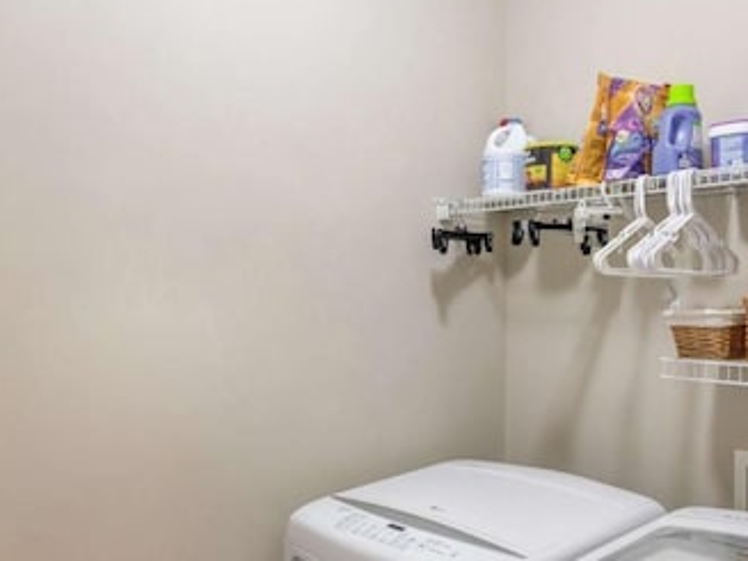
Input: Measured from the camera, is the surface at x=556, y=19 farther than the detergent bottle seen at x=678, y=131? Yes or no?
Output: Yes.
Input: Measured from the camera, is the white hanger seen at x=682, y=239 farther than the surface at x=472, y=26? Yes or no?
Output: No.
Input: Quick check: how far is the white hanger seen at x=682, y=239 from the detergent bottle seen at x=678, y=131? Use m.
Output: approx 0.226 metres
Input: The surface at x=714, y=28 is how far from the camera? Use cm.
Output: Roughly 201.7 centimetres.
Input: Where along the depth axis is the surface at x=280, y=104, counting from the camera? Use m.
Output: 2.014 metres, roughly.
